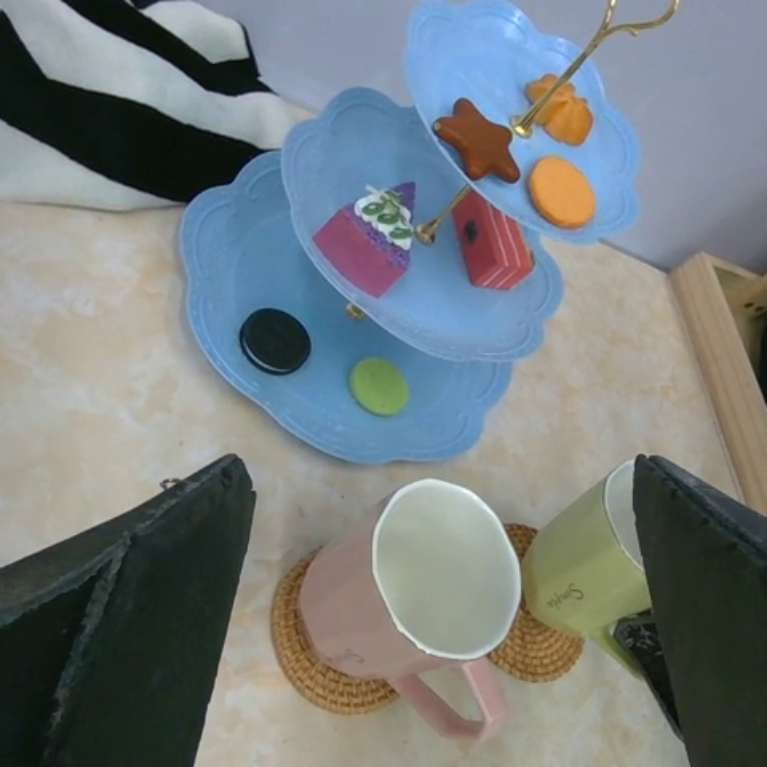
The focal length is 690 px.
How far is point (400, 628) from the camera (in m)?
0.291
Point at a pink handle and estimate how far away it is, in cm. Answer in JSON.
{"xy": [460, 727], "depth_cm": 32.5}
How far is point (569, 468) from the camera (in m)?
0.572
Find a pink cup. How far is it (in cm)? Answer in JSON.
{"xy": [417, 579], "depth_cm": 37.5}
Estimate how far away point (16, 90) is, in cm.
39.8
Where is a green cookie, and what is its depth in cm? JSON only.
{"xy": [381, 390], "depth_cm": 48.7}
